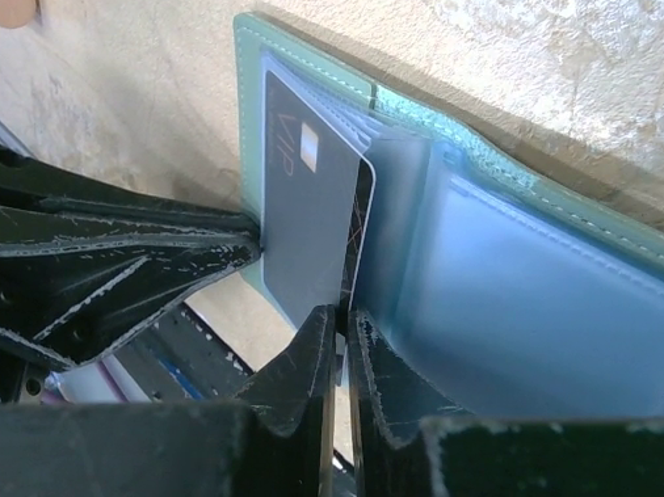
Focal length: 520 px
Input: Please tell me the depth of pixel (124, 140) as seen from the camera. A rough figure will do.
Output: 0.26 m
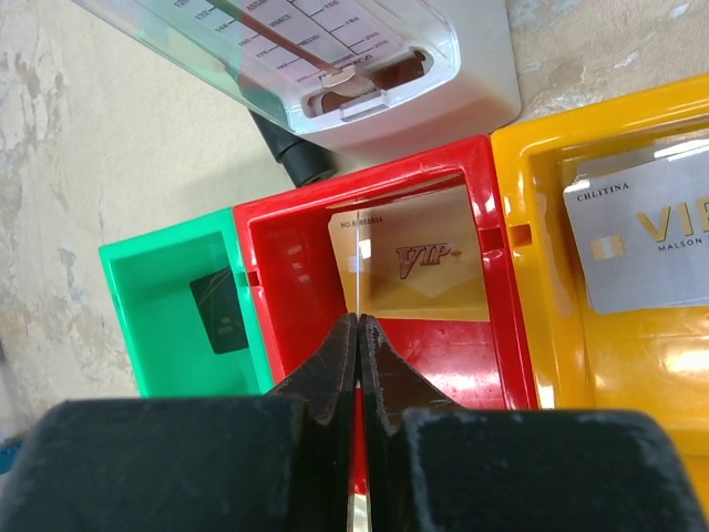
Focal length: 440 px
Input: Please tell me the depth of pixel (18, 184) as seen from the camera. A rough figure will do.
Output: 0.46 m
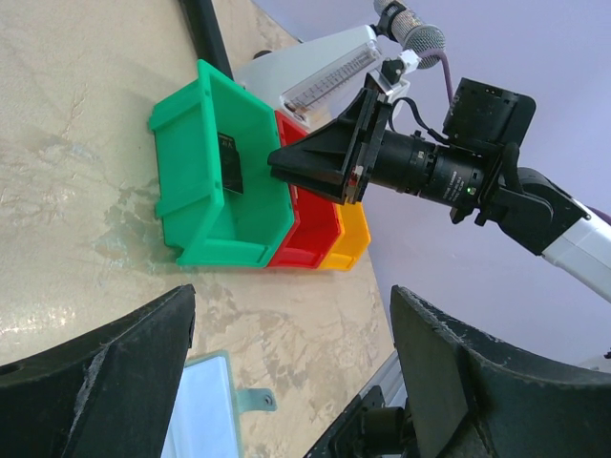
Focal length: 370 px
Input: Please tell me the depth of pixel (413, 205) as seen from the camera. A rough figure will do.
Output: 0.81 m
